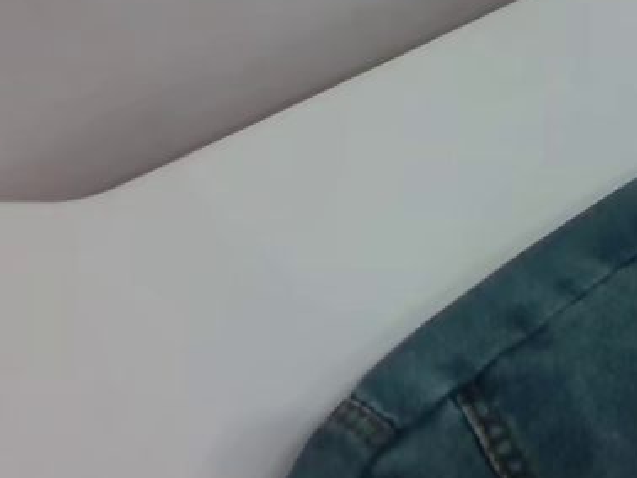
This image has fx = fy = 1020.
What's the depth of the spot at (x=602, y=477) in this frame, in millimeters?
296 mm
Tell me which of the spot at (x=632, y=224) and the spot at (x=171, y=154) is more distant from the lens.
the spot at (x=171, y=154)
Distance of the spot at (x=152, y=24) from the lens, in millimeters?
380 mm
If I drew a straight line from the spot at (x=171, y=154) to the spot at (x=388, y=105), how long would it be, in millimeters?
95 mm
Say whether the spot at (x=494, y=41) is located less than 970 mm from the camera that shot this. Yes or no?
yes
